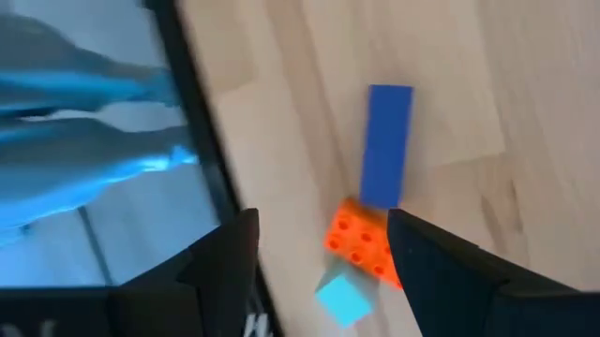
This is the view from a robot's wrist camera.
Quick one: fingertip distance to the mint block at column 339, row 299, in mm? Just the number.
104
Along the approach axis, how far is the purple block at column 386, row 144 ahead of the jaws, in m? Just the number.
0.073
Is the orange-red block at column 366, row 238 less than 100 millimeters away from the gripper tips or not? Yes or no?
yes
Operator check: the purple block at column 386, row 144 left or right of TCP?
right
